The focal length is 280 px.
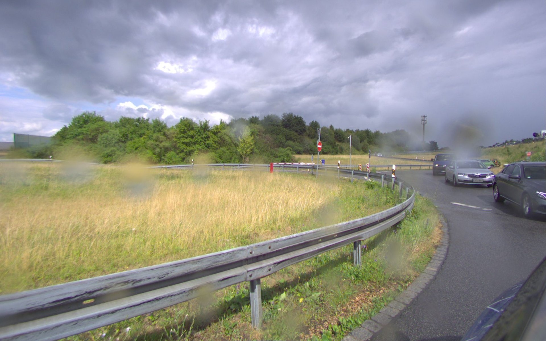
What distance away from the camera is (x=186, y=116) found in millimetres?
60320

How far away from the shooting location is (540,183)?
7729 mm

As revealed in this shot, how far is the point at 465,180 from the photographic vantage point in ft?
49.0

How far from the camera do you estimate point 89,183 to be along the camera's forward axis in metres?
21.4

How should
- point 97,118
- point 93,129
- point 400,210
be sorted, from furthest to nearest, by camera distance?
point 97,118 → point 93,129 → point 400,210

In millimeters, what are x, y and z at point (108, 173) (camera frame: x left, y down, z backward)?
(15542, 559, -27256)

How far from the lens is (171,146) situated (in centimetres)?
5312

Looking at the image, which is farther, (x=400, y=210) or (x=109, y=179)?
(x=109, y=179)

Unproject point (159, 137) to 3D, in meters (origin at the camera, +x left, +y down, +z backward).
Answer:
(20.01, -5.27, -51.61)

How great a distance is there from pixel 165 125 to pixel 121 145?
9107 millimetres

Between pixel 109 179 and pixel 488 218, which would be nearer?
pixel 488 218

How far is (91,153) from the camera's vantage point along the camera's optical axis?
5185 cm

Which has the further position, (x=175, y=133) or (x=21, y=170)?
(x=175, y=133)

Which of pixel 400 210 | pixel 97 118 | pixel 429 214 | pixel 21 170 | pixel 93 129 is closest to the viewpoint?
pixel 400 210

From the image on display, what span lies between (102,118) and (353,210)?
3063 inches

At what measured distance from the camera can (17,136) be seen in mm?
72076

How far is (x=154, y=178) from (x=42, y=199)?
11654mm

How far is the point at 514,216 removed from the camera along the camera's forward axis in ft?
25.7

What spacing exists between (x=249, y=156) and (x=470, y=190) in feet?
131

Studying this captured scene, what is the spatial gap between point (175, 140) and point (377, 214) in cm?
4855

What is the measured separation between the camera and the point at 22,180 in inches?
703

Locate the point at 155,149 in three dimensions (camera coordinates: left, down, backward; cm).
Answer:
(2069, -311, -5145)

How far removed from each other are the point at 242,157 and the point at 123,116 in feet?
111
